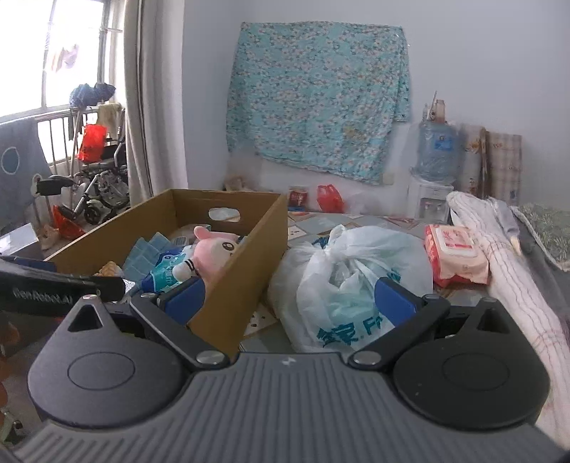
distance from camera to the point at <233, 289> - 11.1 inches
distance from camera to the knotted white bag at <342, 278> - 11.5 inches
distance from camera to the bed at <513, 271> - 12.2 inches
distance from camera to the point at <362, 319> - 10.3 inches
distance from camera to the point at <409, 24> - 52.4 inches
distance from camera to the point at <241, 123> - 74.8 inches
